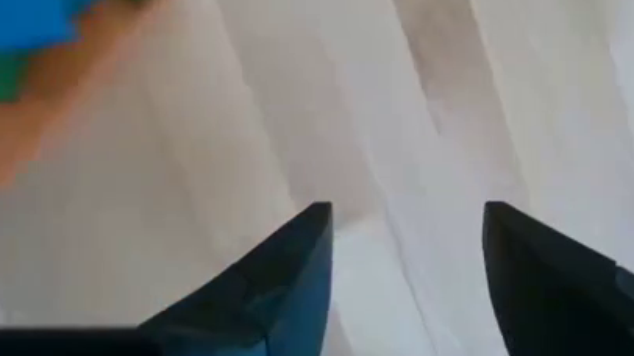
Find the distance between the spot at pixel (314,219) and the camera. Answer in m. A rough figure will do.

0.09m

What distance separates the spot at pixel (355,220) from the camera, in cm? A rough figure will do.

29cm

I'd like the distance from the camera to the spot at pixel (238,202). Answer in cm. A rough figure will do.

28cm

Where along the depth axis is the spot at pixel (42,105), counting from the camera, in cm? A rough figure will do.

25cm

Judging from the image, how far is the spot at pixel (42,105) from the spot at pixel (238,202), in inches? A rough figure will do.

4in

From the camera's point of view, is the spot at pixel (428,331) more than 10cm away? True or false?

true

